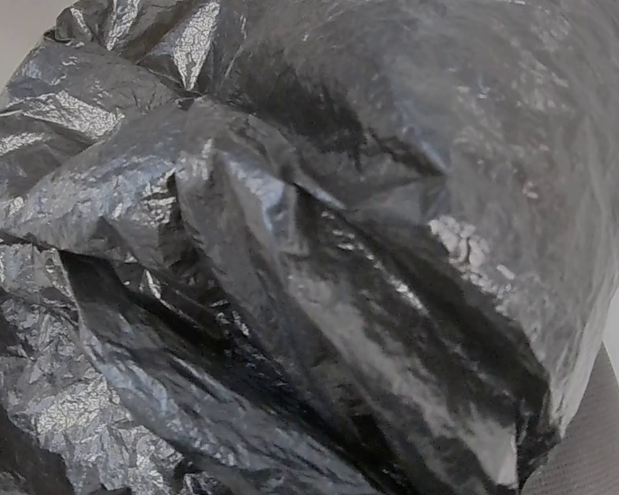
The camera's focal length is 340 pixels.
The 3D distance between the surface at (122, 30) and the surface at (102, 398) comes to 8.9 in.
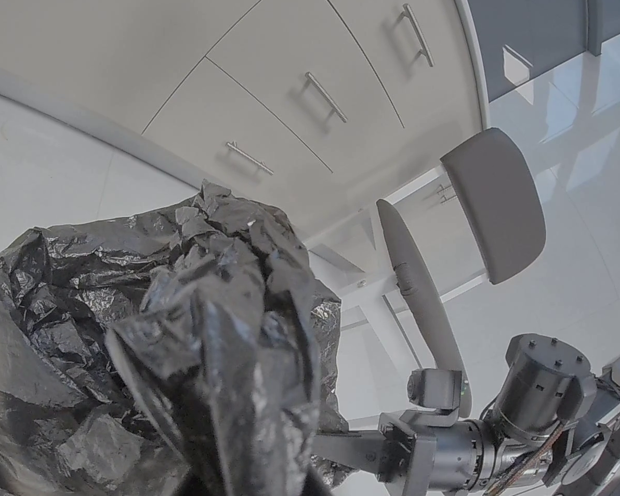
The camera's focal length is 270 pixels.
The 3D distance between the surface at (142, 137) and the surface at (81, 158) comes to 5.7 in.
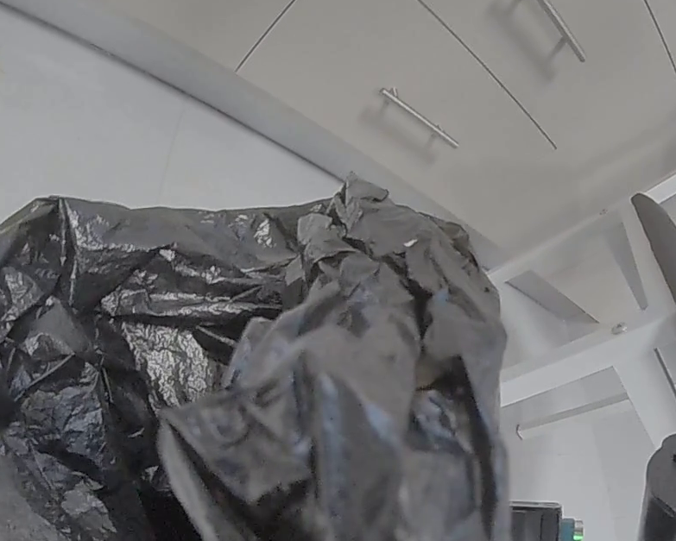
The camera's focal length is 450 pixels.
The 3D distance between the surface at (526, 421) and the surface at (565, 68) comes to 27.1 in.
